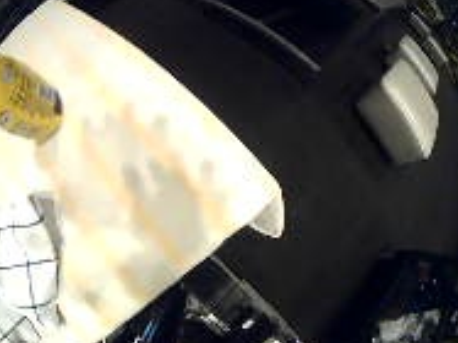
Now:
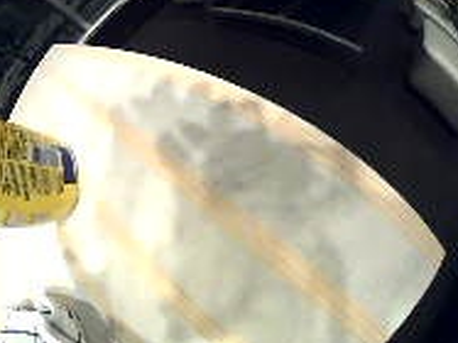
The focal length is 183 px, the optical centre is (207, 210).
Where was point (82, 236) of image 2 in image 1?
[54, 156]
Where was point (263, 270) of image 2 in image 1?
[161, 170]
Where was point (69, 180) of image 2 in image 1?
[57, 112]
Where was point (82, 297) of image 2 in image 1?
[46, 197]
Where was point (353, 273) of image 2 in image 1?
[208, 178]
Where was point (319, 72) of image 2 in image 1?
[277, 78]
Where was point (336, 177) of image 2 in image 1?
[207, 131]
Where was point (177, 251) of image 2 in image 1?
[119, 158]
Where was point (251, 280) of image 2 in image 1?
[154, 175]
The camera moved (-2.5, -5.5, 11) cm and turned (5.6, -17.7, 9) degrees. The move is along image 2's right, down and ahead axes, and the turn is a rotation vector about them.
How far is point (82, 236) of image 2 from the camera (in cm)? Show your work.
Match in image 1: (54, 156)
Lens distortion: too large to triangulate
Depth by eye ≈ 15.5 cm
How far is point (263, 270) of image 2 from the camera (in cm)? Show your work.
Match in image 1: (161, 170)
Lens distortion: small
With the camera's turn undone = (161, 170) rotated by (-5.6, 17.7, -9) degrees = (215, 192)
Shift in y = 192 - 270 = -78 px
Pixels from centre = 192 - 210 = -18 px
Depth = (focal length · move down - pixels from centre · move ahead) / shift = (183 · (-5.5) - (-18) · 11) / (-78) = (-1006.5 - (-198)) / (-78) = -808.5 / (-78) = 10.4 cm
